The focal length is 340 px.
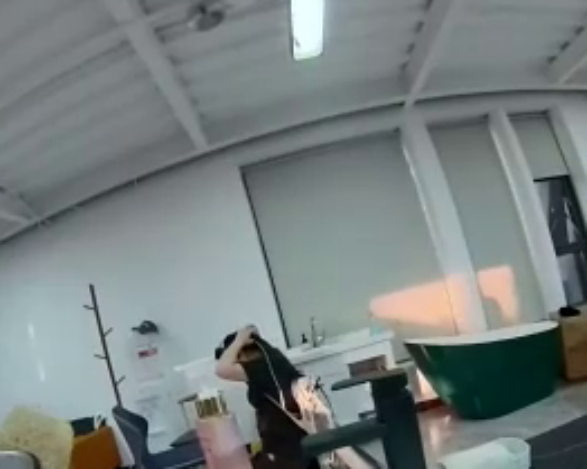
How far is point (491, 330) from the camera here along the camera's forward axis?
8.556 feet

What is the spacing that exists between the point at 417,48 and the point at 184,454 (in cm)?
348.9

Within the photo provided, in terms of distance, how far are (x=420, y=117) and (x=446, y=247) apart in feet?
4.353

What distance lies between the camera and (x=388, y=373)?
1.298 feet

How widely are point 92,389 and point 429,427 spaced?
302.8cm

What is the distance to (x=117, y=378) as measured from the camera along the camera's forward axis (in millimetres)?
2609

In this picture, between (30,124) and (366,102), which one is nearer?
(30,124)

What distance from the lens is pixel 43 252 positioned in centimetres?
305.1

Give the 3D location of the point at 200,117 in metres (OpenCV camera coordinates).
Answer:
(-0.786, -1.044, 2.986)

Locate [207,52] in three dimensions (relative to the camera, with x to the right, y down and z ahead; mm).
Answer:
(-565, -1289, 2334)

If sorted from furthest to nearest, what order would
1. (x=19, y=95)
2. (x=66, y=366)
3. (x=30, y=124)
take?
(x=66, y=366) > (x=30, y=124) > (x=19, y=95)

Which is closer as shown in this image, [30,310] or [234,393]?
[234,393]

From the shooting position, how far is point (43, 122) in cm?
224.7

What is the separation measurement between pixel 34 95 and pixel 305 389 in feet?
8.438

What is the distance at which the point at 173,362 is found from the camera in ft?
8.948

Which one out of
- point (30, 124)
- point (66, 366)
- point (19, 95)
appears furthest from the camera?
point (66, 366)

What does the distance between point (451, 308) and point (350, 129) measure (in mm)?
1937

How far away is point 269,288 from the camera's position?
295.1cm

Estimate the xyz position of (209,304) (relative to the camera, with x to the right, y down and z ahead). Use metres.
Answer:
(-0.741, 0.592, 2.892)

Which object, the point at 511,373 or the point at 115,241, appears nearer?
the point at 511,373

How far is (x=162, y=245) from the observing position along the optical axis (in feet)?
10.009

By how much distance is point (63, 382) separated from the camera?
2.669 meters

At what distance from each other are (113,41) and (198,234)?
1.701 metres
